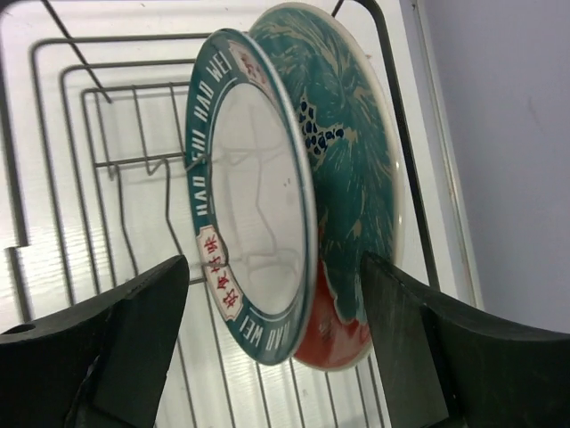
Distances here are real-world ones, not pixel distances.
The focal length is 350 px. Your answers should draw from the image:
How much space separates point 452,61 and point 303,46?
30.8 cm

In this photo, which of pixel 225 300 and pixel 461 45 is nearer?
pixel 225 300

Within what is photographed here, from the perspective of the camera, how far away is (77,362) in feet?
0.230

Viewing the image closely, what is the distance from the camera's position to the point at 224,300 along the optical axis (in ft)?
0.902

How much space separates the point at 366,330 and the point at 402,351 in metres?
0.064

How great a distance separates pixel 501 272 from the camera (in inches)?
15.78

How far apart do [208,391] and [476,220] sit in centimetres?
34.9

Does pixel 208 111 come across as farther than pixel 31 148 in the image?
No

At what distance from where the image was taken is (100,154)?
0.299 metres

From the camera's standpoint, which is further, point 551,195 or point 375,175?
point 551,195

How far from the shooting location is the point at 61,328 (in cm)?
7.3

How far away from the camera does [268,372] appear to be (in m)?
0.324

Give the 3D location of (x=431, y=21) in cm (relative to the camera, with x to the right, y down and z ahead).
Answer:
(17.5, -23.5, 42.1)

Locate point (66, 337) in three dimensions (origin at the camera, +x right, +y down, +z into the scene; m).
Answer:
(-0.043, 0.024, 0.068)

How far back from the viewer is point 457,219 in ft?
1.356

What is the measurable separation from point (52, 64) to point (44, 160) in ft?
0.269

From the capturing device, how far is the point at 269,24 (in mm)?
199

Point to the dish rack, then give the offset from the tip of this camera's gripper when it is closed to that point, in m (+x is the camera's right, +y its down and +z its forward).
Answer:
[89, 134], offset (-0.163, -0.089, 0.148)
